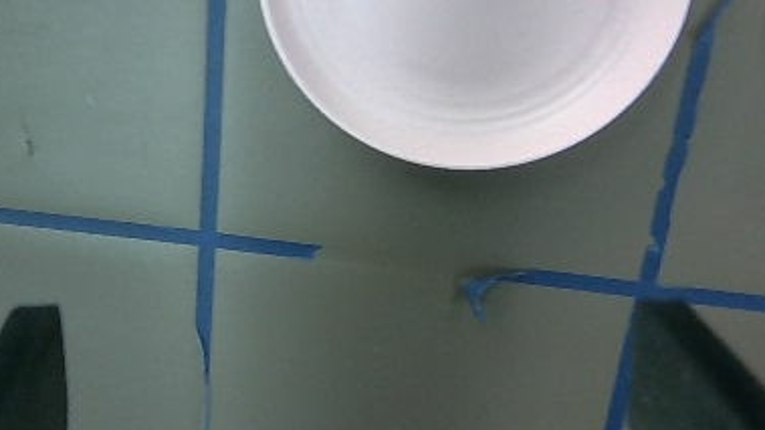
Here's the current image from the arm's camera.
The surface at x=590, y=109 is two centimetres above the work surface.
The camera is forty-six centimetres above the work surface.
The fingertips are thirty-two centimetres off the work surface.
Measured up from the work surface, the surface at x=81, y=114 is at zero centimetres.
